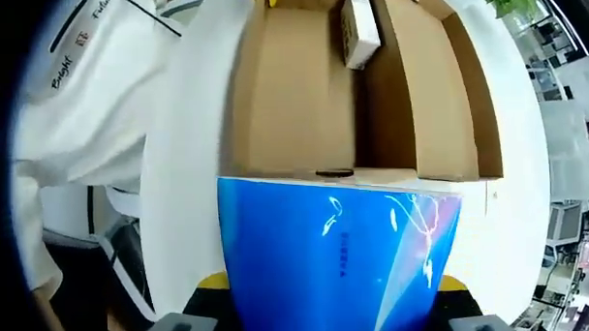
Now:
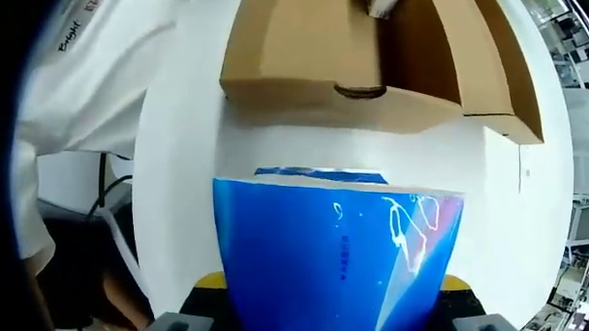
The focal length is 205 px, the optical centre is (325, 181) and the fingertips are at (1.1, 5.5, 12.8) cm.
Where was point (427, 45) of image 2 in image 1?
[395, 109]
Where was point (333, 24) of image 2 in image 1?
[313, 82]
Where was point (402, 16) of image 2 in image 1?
[376, 70]
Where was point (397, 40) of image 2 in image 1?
[371, 93]
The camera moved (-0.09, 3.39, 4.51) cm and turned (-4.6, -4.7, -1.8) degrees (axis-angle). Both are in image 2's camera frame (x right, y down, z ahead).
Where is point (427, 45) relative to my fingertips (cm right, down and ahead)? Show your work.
Same point in image 1: (395, 109)
Lens distortion: too large to triangulate
Depth ~ 13.5 cm
Right of the camera ~ 9.1 cm
Down from the camera ~ -12.1 cm
Offset = (right, down, depth) - fingertips = (9.1, -12.1, 13.5) - (1.1, 5.5, 12.8) = (8.0, -17.6, 0.7) cm
If I closed now, would that point be between the fingertips? no
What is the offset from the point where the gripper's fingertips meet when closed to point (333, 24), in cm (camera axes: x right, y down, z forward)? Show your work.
Same point in image 1: (313, 82)
Lens distortion: too large to triangulate
Depth ~ 18.7 cm
Right of the camera ~ 0.9 cm
Down from the camera ~ -18.4 cm
Offset = (right, down, depth) - fingertips = (0.9, -18.4, 18.7) - (1.1, 5.5, 12.8) = (-0.2, -23.9, 5.9) cm
If I closed now, would that point be between the fingertips? no
